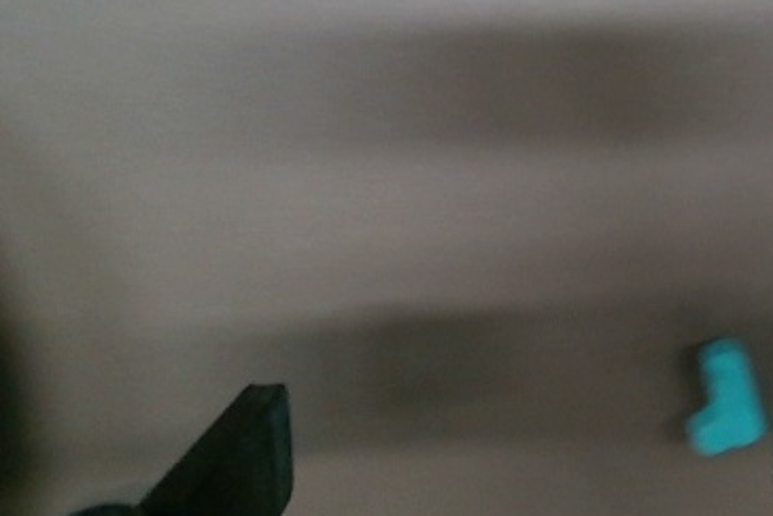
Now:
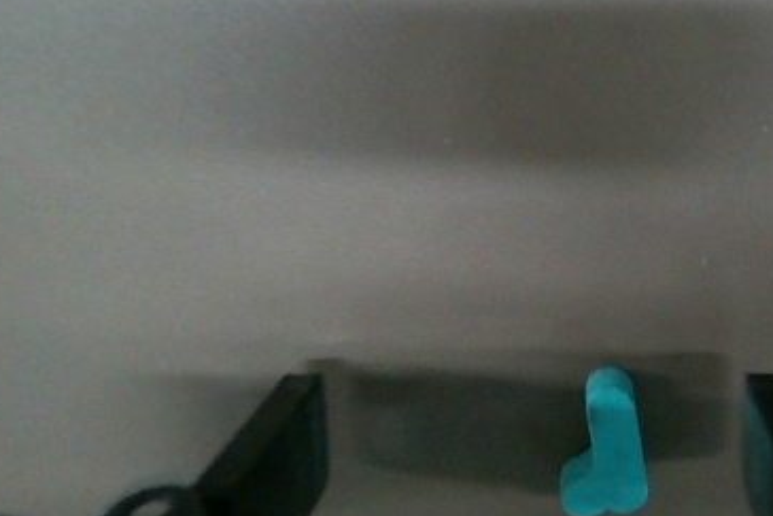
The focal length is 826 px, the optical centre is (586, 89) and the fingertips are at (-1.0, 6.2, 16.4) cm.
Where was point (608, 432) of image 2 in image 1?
[726, 388]
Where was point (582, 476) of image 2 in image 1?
[708, 423]
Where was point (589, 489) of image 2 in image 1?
[715, 432]
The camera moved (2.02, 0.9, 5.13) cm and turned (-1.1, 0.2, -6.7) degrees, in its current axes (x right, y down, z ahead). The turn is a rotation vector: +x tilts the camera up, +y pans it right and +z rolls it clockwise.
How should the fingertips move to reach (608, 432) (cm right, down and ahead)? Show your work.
Same point in image 1: (726, 388)
Lens distortion: small
Corrected for the turn = (726, 388) rotated by (1.1, -0.2, 6.7) degrees = (687, 384)
Parallax in x = 687 - 608 = 79 px
Pixels from centre = 687 - 586 = 101 px
Depth = (focal length * move right - pixels from centre * move ahead) / parallax = (826 * 2.02 - 101 * 5.13) / 79 = (1668.52 - 518.13) / 79 = 1150.39 / 79 = 14.6 cm
Right of the camera = (x - centre x) * depth / focal length = (608 - 586) * 14.6 / 826 = 0.4 cm
Down from the camera = (y - centre y) * depth / focal length = (432 - 89) * 14.6 / 826 = 6.1 cm
From the fingertips = (right, down, depth) - fingertips = (0.4, 6.1, 14.6) - (-1.0, 6.2, 16.4) = (1.4, -0.1, -1.8) cm
Would the fingertips close on that exact spot? yes
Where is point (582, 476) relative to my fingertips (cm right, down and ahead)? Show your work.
Same point in image 1: (708, 423)
Lens distortion: small
Corrected for the turn = (708, 423) rotated by (1.1, -0.2, 6.7) degrees = (666, 416)
Parallax in x = 666 - 582 = 84 px
Pixels from centre = 666 - 586 = 80 px
Depth = (focal length * move right - pixels from centre * move ahead) / parallax = (826 * 2.02 - 80 * 5.13) / 84 = (1668.52 - 410.4) / 84 = 1258.12 / 84 = 15.0 cm
Right of the camera = (x - centre x) * depth / focal length = (582 - 586) * 15.0 / 826 = -0.1 cm
Down from the camera = (y - centre y) * depth / focal length = (476 - 89) * 15.0 / 826 = 7.0 cm
From the fingertips = (right, down, depth) - fingertips = (-0.1, 7.0, 15.0) - (-1.0, 6.2, 16.4) = (0.9, 0.8, -1.4) cm
Would the fingertips close on that exact spot? yes
